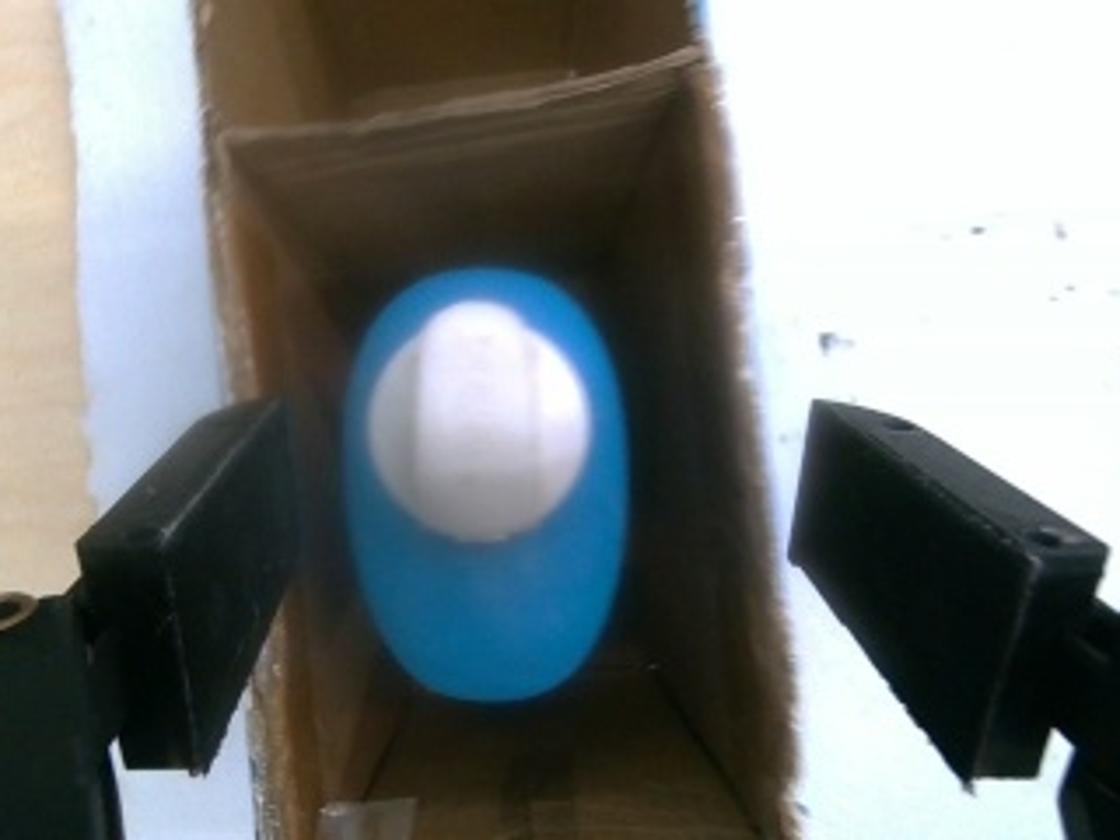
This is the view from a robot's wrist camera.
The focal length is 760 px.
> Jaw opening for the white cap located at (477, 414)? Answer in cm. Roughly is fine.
Looks like 3 centimeters.
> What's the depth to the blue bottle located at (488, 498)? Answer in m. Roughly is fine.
It's roughly 0.11 meters from the lens.
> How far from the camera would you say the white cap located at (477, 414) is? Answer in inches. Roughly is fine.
About 4 inches.
